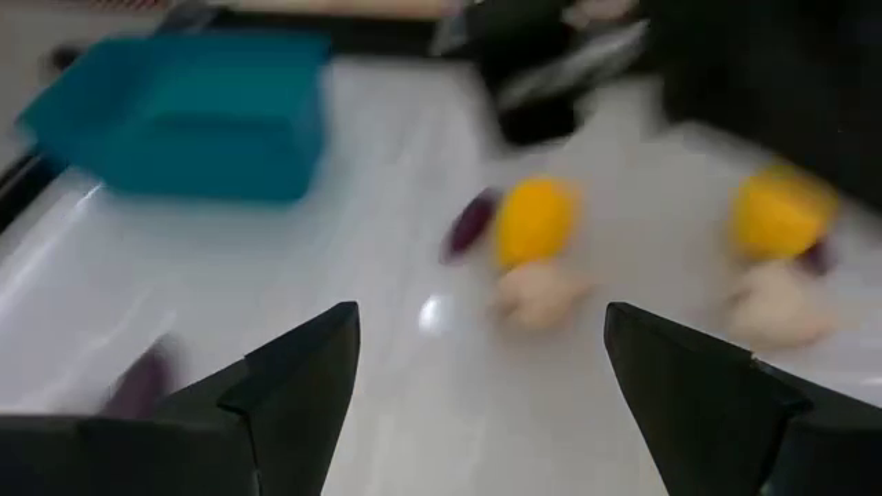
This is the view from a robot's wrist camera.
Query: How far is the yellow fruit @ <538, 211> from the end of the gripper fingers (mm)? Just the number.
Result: 164
